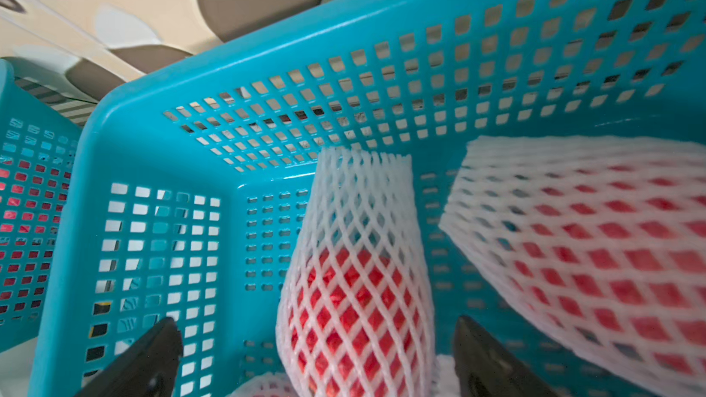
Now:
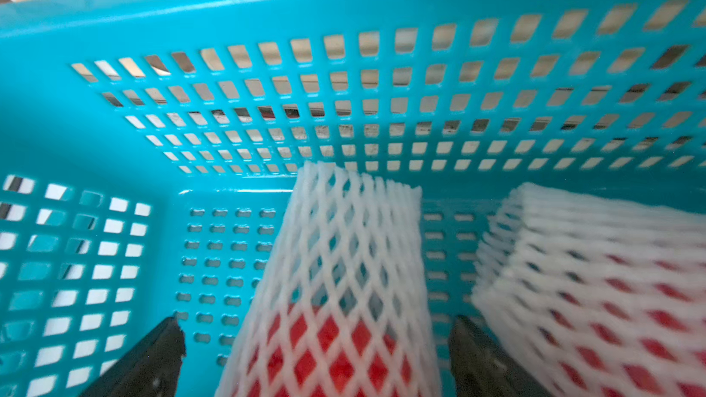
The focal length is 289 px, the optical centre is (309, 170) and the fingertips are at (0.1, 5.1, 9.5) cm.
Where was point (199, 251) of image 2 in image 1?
[257, 227]
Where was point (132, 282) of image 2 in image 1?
[216, 252]
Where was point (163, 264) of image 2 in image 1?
[234, 240]
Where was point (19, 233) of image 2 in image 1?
[146, 222]
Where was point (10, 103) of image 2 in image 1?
[132, 142]
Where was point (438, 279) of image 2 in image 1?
[434, 223]
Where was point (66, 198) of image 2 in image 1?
[168, 198]
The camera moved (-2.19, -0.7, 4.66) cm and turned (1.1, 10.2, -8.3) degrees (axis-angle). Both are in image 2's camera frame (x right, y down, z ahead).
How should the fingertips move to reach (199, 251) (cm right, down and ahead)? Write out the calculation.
In image 1: (257, 227)
Lens distortion: small
Without the rotation = (257, 227) rotated by (-1.1, -10.2, 8.3) degrees = (193, 224)
Shift in y = 224 - 251 = -27 px
Pixels from centre = 224 - 170 = 54 px
Depth = (focal length · move down - pixels from centre · move ahead) / shift = (289 · (-0.7) - 54 · 4.66) / (-27) = (-202.3 - 251.64) / (-27) = -453.94 / (-27) = 16.8 cm
Right of the camera ≈ -6.5 cm
Down from the camera ≈ 4.4 cm
From the fingertips = (right, down, depth) - fingertips = (-6.5, 4.4, 16.8) - (0.1, 5.1, 9.5) = (-6.6, -0.7, 7.3) cm
Between the fingers? no
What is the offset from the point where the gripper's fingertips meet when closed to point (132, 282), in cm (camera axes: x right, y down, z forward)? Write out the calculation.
In image 1: (216, 252)
Lens distortion: small
Without the rotation = (216, 252) rotated by (-1.1, -10.2, 8.3) degrees = (142, 246)
Shift in y = 246 - 282 = -36 px
Pixels from centre = 246 - 170 = 76 px
Depth = (focal length · move down - pixels from centre · move ahead) / shift = (289 · (-0.7) - 76 · 4.66) / (-36) = (-202.3 - 354.16) / (-36) = -556.46 / (-36) = 15.5 cm
Right of the camera ≈ -9.6 cm
Down from the camera ≈ 5.6 cm
From the fingertips = (right, down, depth) - fingertips = (-9.6, 5.6, 15.5) - (0.1, 5.1, 9.5) = (-9.7, 0.5, 6.0) cm
Between the fingers? no
